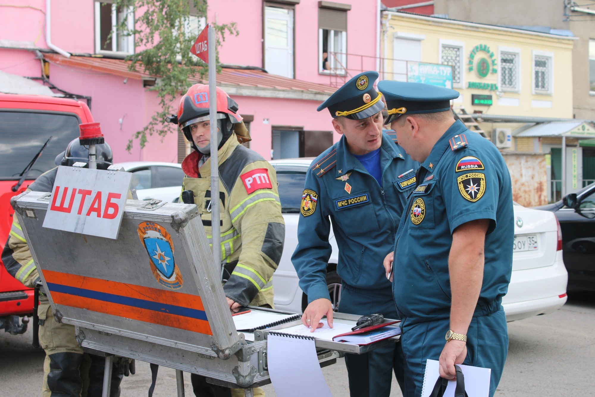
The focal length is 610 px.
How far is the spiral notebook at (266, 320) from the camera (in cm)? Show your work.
Opposite edges: (236, 327), (300, 314)
True span ~ 28.2 cm
Span in the image = sqrt((300 - 236)**2 + (327 - 314)**2) = 65 px
Distance = focal length * true span / span in the image = 610 * 28.2 / 65 = 264.6 cm
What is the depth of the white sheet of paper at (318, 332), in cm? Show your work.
Opposite edges: (270, 330), (354, 324)
True span ~ 33.4 cm
Span in the image = sqrt((354 - 270)**2 + (330 - 324)**2) = 84 px
Distance = focal length * true span / span in the image = 610 * 33.4 / 84 = 242.5 cm
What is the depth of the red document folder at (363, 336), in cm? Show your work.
Opposite edges: (334, 340), (399, 327)
True span ~ 25.6 cm
Span in the image = sqrt((399 - 334)**2 + (340 - 327)**2) = 66 px
Distance = focal length * true span / span in the image = 610 * 25.6 / 66 = 236.6 cm
